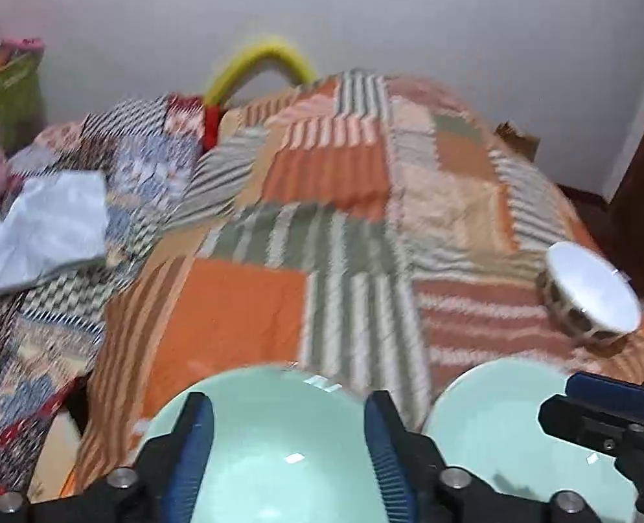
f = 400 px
Can you tell if pixel (622,307) is more than 20 centimetres away from the camera?
[1] No
[2] Yes
-> [2] Yes
Can you tell if pixel (169,136) is more than 140 centimetres away from the camera?
[1] No
[2] Yes
-> [1] No
Can you tell if pixel (357,364) is more than 60 centimetres away from the camera?
[1] Yes
[2] No
-> [2] No
